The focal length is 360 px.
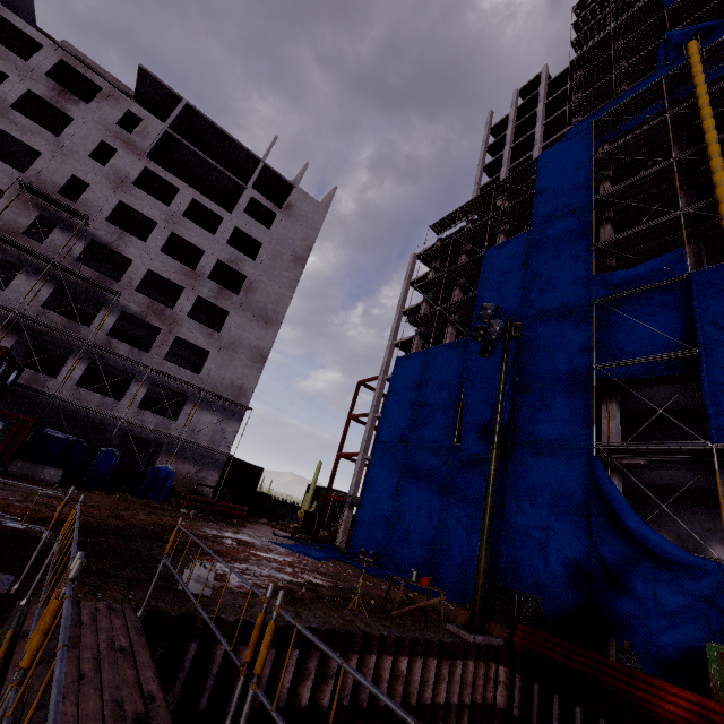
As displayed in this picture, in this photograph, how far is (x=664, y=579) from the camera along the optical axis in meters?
12.6

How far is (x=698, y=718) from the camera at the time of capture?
23.4ft

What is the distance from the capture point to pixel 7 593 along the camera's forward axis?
507 cm

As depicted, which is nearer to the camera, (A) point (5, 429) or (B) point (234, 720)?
(B) point (234, 720)

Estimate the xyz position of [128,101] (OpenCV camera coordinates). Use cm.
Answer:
(-1939, -2164, 3005)

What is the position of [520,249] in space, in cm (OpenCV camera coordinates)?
(1135, -804, 2586)

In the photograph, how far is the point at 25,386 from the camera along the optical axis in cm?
2197

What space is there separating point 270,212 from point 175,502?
28451 millimetres

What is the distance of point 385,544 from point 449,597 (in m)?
6.85

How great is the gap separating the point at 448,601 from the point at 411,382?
1533 cm

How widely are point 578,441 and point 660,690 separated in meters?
10.5

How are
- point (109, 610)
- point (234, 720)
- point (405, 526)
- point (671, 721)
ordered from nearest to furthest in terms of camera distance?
point (109, 610), point (234, 720), point (671, 721), point (405, 526)

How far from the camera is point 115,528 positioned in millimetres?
11820

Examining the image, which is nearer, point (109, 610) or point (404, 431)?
point (109, 610)

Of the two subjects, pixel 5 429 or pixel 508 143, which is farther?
pixel 508 143

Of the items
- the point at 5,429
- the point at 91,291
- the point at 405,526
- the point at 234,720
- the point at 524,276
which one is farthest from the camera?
the point at 91,291

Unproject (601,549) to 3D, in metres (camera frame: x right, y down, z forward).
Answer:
(9.54, 7.46, 14.43)

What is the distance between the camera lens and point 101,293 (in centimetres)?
2641

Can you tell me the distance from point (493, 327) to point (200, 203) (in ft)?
96.3

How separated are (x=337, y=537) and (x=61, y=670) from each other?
3159 centimetres

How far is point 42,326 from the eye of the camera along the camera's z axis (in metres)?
24.1

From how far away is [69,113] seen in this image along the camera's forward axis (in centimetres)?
2733

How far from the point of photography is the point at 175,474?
2712 cm
